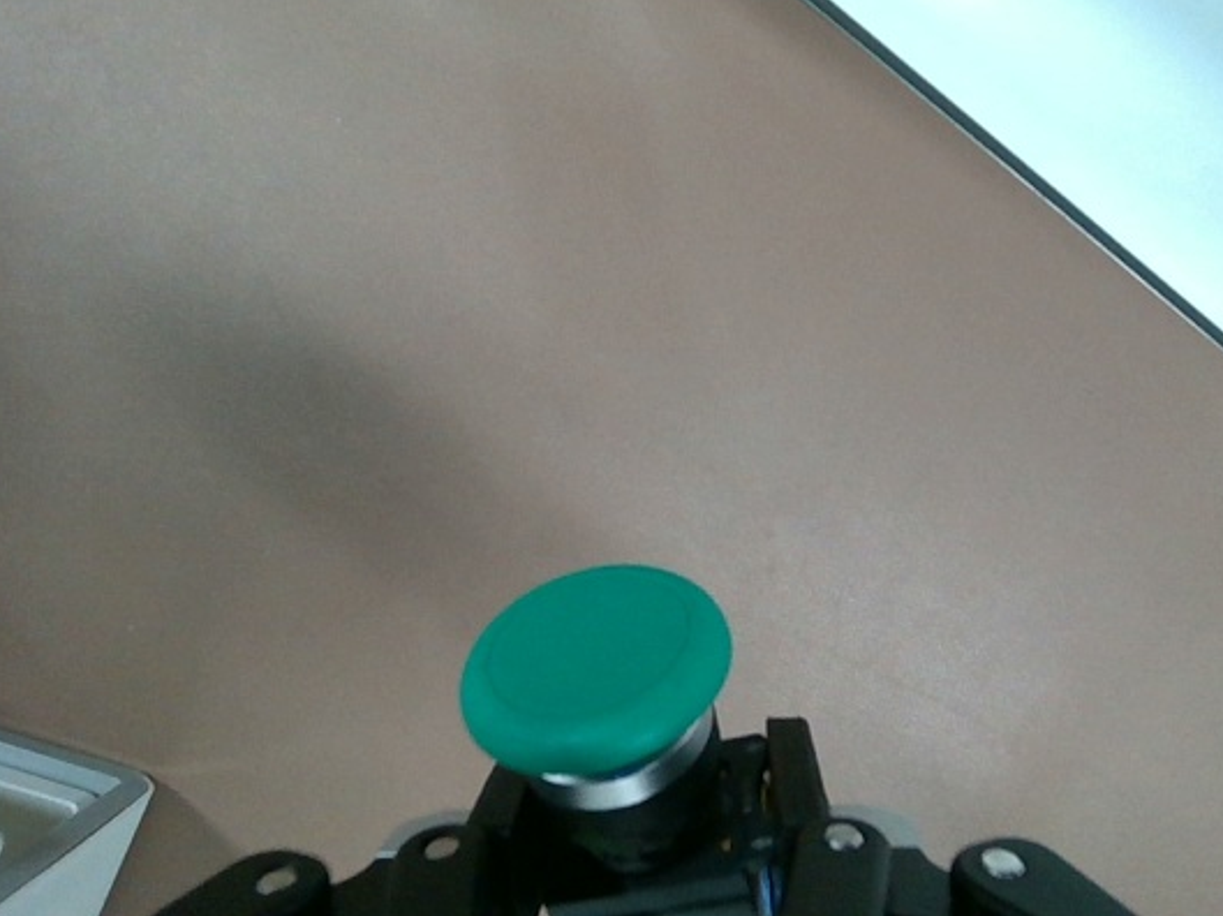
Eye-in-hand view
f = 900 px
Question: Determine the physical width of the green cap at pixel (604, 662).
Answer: Best guess: 37 millimetres.

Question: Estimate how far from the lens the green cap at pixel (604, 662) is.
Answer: Close to 126 millimetres.

